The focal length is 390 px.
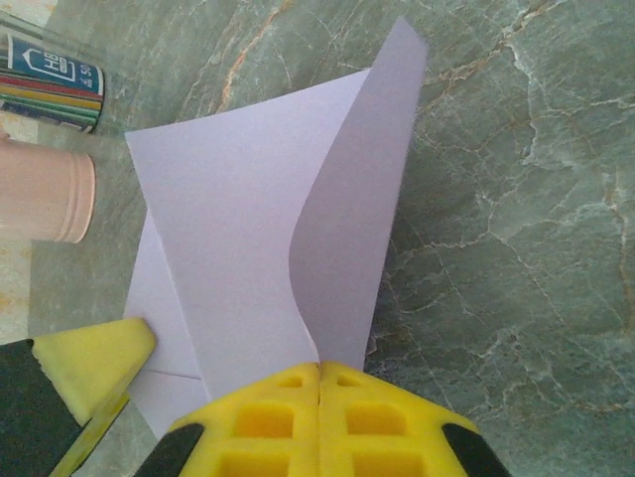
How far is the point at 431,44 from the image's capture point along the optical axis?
140mm

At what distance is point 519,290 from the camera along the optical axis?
4.52 inches

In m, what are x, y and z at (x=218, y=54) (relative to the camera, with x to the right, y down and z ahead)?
(-0.063, -0.110, 0.236)

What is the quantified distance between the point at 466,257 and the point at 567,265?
2.8 centimetres

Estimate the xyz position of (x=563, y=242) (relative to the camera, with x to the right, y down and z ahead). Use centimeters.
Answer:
(6.8, 0.2, 10.8)

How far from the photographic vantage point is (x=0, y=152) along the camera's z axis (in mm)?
316

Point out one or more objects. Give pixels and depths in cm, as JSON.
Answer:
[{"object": "paper", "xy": [239, 229], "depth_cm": 11.8}]

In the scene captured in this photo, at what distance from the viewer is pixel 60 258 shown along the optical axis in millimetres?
423

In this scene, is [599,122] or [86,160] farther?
[86,160]

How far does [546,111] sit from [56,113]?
0.395 m

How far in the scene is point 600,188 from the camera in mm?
103

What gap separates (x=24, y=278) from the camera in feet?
1.839

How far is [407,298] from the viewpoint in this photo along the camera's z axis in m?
0.139

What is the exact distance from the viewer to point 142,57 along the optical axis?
313 millimetres

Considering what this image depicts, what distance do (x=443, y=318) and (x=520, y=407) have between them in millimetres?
33

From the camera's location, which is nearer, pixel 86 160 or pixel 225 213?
pixel 225 213

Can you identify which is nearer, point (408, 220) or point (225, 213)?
point (225, 213)
